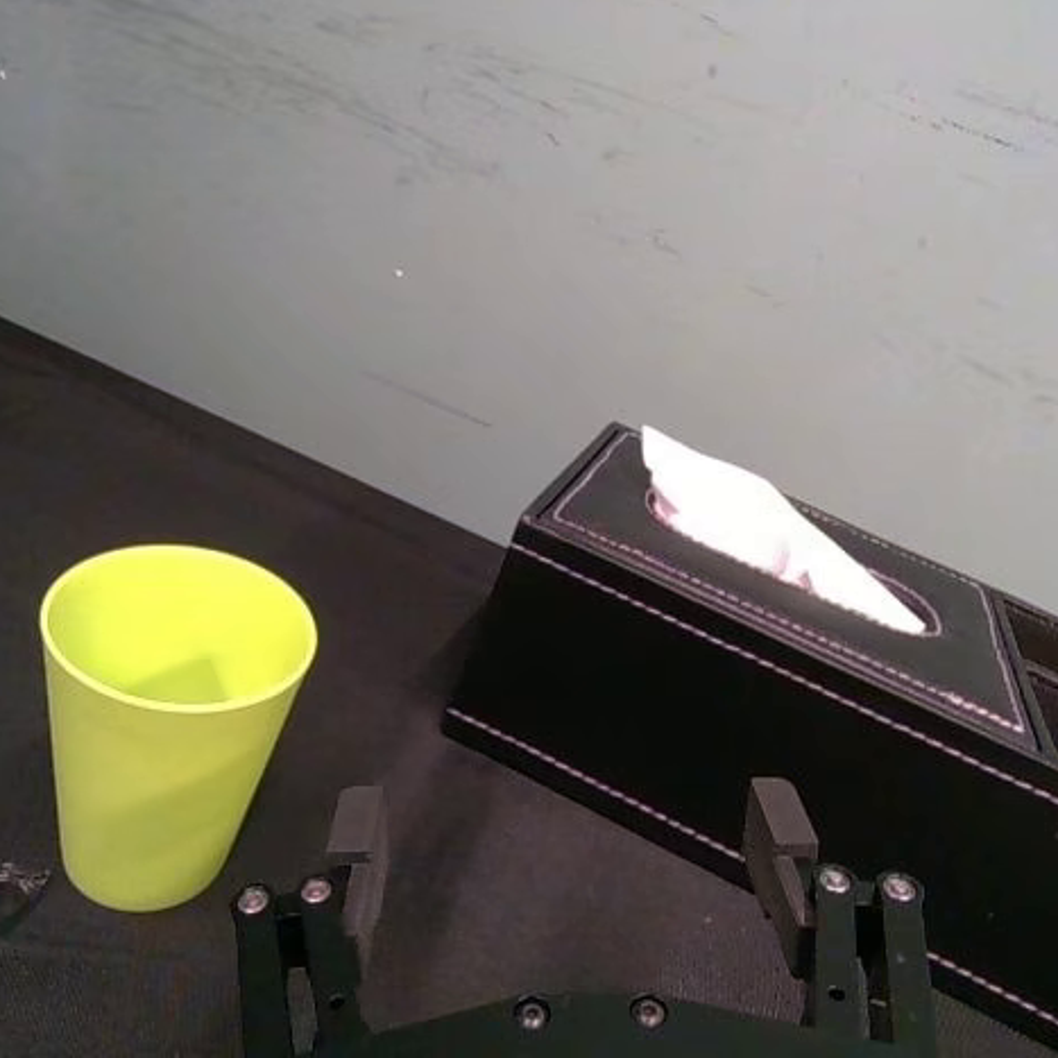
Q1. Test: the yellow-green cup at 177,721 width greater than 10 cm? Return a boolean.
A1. false

